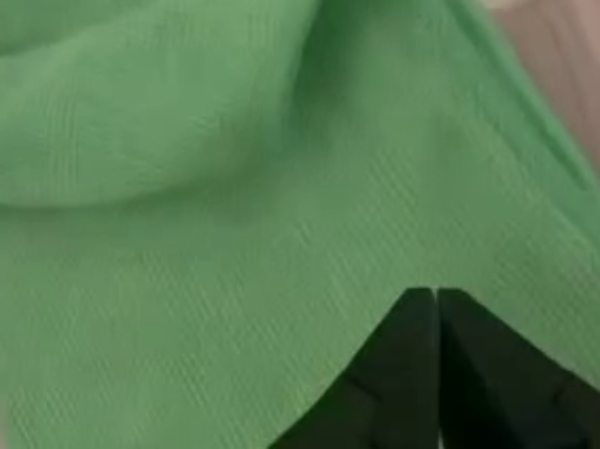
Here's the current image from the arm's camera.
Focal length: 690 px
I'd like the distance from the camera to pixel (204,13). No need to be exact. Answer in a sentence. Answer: That's 16 cm.
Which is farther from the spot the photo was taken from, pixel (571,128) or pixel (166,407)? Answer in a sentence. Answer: Pixel (166,407) is the farther one.
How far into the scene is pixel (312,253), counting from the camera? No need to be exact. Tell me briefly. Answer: Estimated at 16 cm.
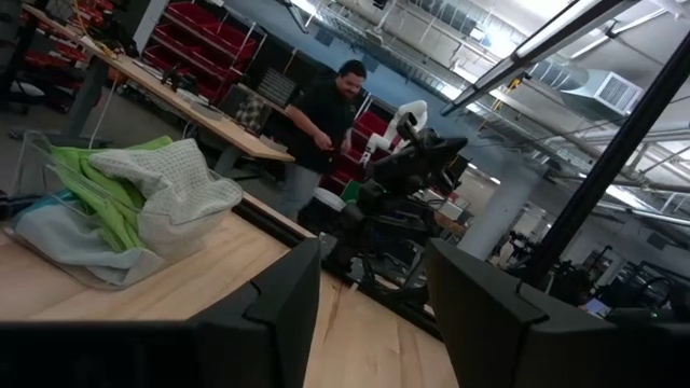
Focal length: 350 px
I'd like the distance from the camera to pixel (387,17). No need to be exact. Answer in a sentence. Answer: That's 444 cm.
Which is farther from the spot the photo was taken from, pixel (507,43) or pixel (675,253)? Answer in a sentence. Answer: Pixel (675,253) is the farther one.
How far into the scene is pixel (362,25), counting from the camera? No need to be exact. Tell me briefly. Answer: Estimated at 459 cm.
